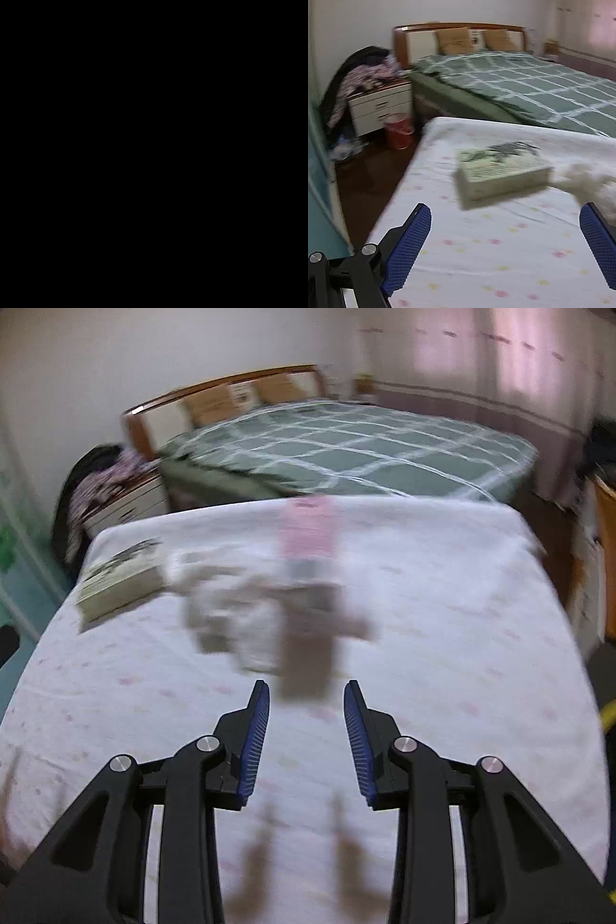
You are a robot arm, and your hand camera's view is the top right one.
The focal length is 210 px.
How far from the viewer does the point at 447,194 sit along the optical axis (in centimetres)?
27.3

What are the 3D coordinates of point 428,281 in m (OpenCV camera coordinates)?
(-0.038, 0.122, 0.174)

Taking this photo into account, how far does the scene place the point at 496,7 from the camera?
2.282 meters

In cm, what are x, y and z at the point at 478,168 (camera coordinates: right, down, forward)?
(2.1, 1.8, 26.7)

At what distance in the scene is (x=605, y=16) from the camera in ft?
6.570

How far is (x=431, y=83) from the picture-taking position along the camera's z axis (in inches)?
63.56

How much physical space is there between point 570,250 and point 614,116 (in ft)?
3.549

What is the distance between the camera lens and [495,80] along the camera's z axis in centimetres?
148.0

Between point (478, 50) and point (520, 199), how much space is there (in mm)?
2454

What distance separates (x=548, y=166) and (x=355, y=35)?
86.28 inches

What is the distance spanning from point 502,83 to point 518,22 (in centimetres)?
193.2

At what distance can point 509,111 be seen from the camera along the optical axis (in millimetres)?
1029

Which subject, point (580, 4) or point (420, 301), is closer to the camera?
point (420, 301)

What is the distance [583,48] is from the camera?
2.517m

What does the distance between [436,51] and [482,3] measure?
93.5 cm

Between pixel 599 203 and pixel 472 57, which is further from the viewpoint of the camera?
pixel 472 57

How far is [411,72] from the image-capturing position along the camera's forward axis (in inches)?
76.14

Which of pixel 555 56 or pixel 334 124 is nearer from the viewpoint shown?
pixel 334 124

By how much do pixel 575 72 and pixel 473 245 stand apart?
2.469 metres

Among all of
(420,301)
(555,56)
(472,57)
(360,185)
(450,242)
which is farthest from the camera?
(555,56)

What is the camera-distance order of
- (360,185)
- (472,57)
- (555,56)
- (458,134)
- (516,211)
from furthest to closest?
(555,56) → (472,57) → (360,185) → (458,134) → (516,211)

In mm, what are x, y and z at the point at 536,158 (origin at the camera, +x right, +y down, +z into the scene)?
(103, 7, 277)

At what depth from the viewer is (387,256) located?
0.238 ft
